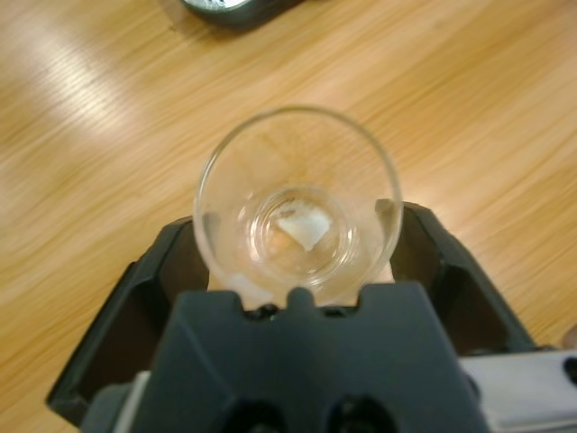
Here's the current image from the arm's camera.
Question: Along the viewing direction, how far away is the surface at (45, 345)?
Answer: Approximately 17.0 centimeters.

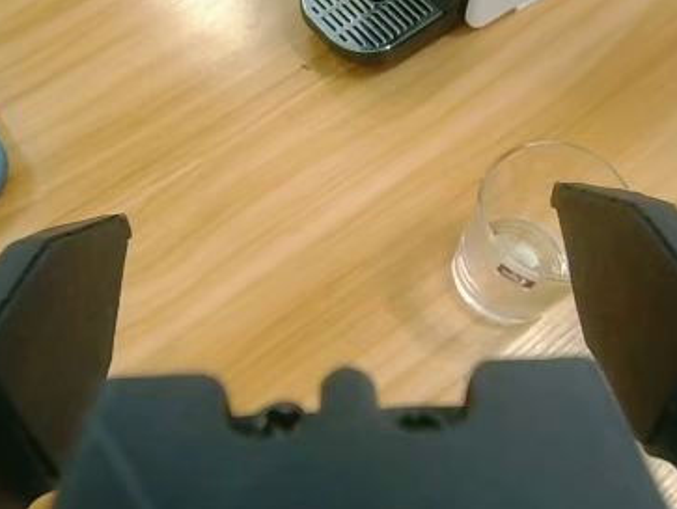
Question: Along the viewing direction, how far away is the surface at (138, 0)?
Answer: Approximately 41.4 centimeters.

